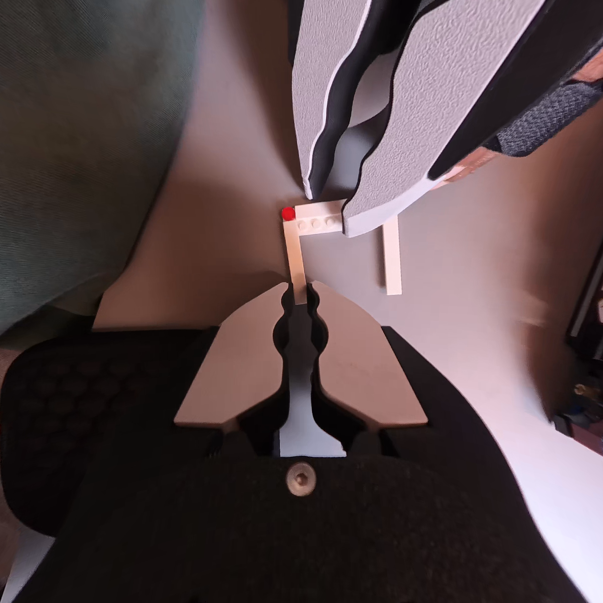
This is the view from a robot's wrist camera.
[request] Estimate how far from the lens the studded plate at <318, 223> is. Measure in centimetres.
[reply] roughly 14.7 centimetres
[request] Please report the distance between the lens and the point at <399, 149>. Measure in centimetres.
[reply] roughly 8.7 centimetres
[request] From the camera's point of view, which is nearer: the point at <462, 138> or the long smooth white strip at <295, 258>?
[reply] the point at <462, 138>
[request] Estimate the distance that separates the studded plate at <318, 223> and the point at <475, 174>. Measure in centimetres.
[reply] roughly 8.9 centimetres
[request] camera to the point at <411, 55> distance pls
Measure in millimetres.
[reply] roughly 72 millimetres
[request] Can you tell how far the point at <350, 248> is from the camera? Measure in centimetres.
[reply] roughly 14.8 centimetres
